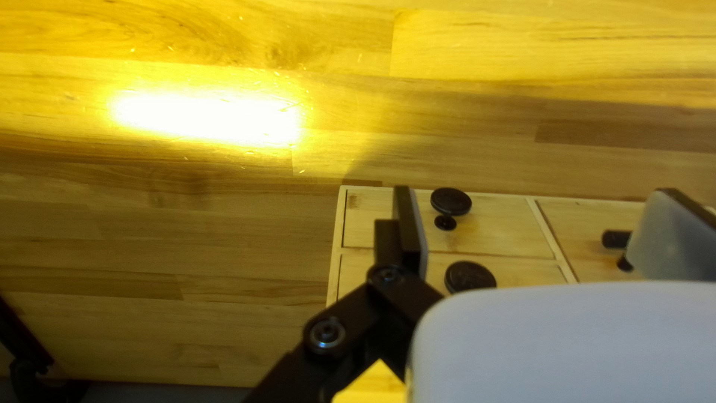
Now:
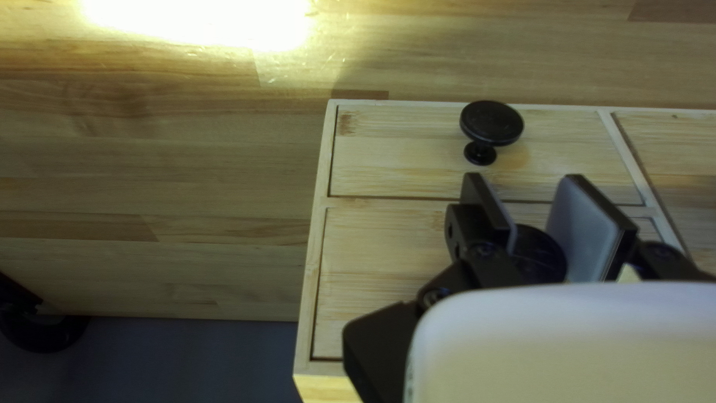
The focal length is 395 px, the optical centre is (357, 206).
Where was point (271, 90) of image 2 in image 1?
[300, 178]
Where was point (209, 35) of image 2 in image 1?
[264, 141]
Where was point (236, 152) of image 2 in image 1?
[265, 222]
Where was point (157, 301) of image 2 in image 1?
[163, 364]
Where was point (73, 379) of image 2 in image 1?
out of view
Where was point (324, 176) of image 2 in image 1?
[339, 234]
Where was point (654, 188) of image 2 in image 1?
[561, 248]
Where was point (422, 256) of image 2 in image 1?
hidden
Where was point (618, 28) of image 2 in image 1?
[529, 146]
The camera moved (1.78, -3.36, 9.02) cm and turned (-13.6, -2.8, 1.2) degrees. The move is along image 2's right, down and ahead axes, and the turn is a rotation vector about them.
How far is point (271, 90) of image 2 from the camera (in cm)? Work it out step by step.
Same point in image 1: (300, 178)
Lens distortion: small
Without the rotation = (300, 178) rotated by (13.6, 2.8, -1.2) degrees = (316, 82)
Disparity in x = 316 - 271 = 45 px
Pixels from centre = 316 - 357 = -41 px
Depth = (focal length · move right - pixels from centre · move ahead) / disparity = (395 · 1.78 - (-41) · 9.02) / 45 = (703.1 - (-369.82)) / 45 = 1072.92 / 45 = 23.8 cm
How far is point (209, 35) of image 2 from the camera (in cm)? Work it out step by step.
Same point in image 1: (264, 141)
Lens distortion: small
Without the rotation = (264, 141) rotated by (13.6, 2.8, -1.2) degrees = (276, 42)
Disparity in x = 276 - 209 = 67 px
Pixels from centre = 276 - 357 = -81 px
Depth = (focal length · move right - pixels from centre · move ahead) / disparity = (395 · 1.78 - (-81) · 9.02) / 67 = (703.1 - (-730.62)) / 67 = 1433.72 / 67 = 21.4 cm
